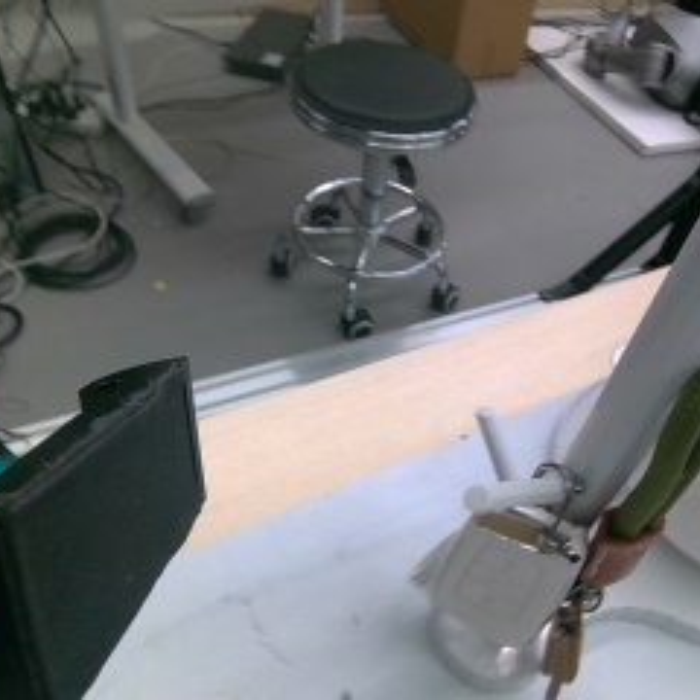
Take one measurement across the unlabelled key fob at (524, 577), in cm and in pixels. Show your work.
Actual size ≈ 3.9 cm
Opposite edges: (455, 543), (565, 598)
Apparent size = sqrt((565 - 455)^2 + (598 - 543)^2) = 123 px
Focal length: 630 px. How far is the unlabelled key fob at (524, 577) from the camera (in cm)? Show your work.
Depth = focal length * actual size / apparent size = 630 * 3.9 / 123 = 20.0 cm
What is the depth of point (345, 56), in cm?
112.6
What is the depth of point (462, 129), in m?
1.06
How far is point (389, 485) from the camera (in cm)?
33.9
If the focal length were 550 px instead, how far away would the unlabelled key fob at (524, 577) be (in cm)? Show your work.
Depth = focal length * actual size / apparent size = 550 * 3.9 / 123 = 17.4 cm
